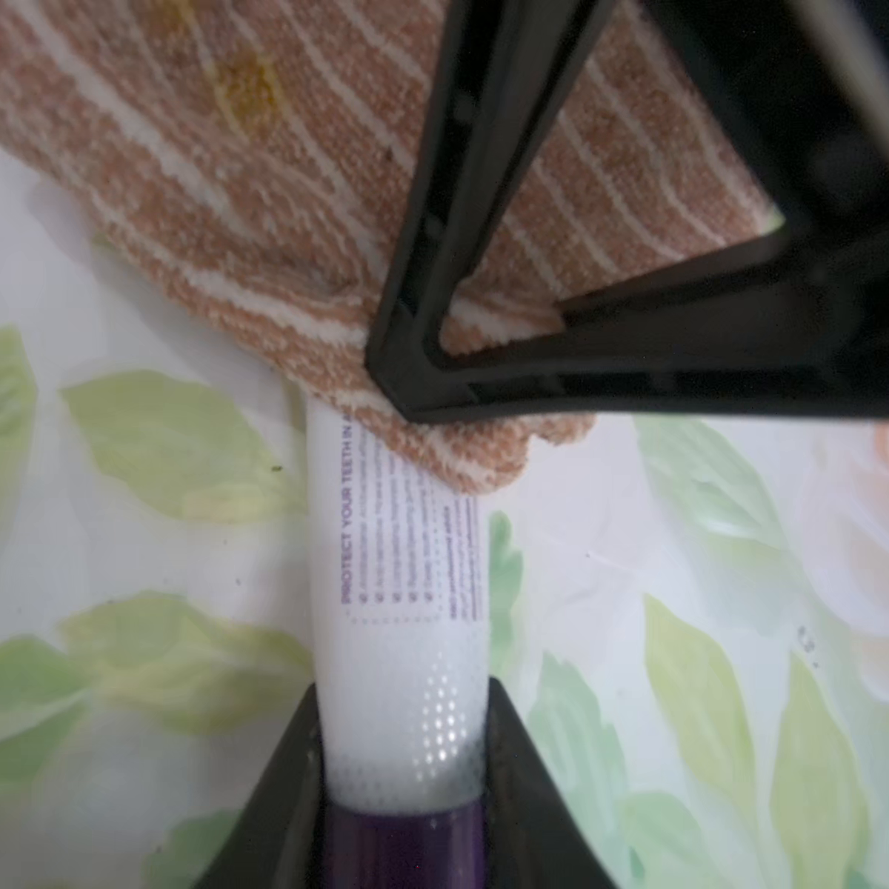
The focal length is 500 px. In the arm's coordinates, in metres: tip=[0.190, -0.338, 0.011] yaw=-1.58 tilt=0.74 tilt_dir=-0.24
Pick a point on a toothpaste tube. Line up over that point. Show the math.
Toothpaste tube: pixel (397, 553)
Where the gripper would land: (413, 715)
Offset right in the image: about -0.006 m
Offset up in the image: about 0.028 m
Image right, in the arm's axes = (cos(yaw), sin(yaw)) = (cos(-1.58), sin(-1.58)) = (-0.009, -1.000)
Image up, in the arm's axes = (-sin(yaw), cos(yaw)) = (1.000, -0.009)
Move = offset right * image right + offset up * image up = -0.006 * (-0.009, -1.000) + 0.028 * (1.000, -0.009) = (0.028, 0.006) m
Target = tip + move = (0.190, -0.338) + (0.028, 0.006) = (0.218, -0.332) m
Length of the move = sqrt(0.028^2 + 0.006^2) = 0.029 m
Lined up already (within 0.02 m)? 0.029 >= 0.02, so no
